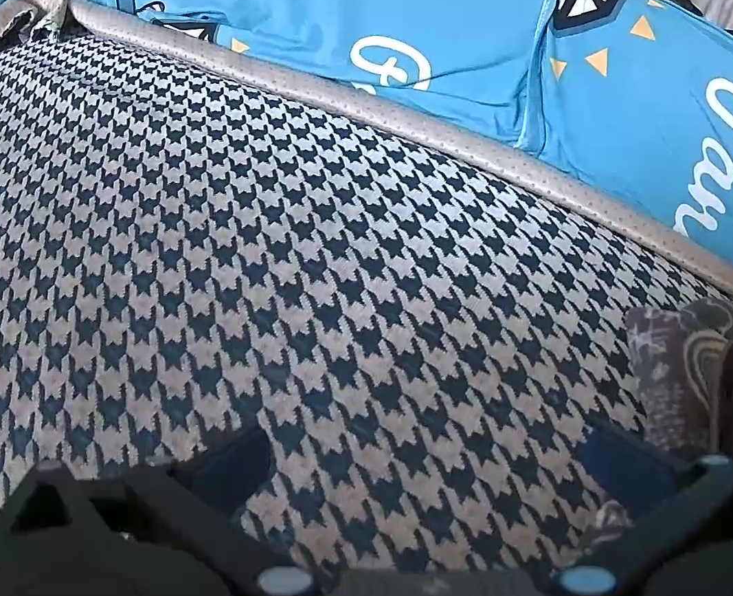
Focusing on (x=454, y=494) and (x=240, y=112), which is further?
(x=240, y=112)

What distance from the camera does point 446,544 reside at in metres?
0.191

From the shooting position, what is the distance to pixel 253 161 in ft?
1.148

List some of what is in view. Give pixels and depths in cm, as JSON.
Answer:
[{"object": "bright blue printed sheet", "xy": [424, 13], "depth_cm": 37.9}]

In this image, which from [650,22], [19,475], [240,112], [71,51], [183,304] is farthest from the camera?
[71,51]

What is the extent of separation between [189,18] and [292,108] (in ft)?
0.660

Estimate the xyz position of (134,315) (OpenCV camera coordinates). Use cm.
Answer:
(-12.3, 0.9, 25.2)

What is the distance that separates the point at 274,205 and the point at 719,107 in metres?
0.335

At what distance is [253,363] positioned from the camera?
24.2cm

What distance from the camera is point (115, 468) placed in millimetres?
194

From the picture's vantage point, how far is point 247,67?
0.439 metres

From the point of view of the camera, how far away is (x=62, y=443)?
19.5 cm

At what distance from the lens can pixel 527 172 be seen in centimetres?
36.8

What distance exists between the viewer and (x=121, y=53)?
465mm

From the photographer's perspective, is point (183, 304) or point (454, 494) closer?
point (454, 494)

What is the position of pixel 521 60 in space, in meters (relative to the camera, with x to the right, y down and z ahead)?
(0.116, -0.188, 0.358)

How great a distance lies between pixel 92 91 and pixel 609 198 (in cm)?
45.3

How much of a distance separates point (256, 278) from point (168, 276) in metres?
0.051
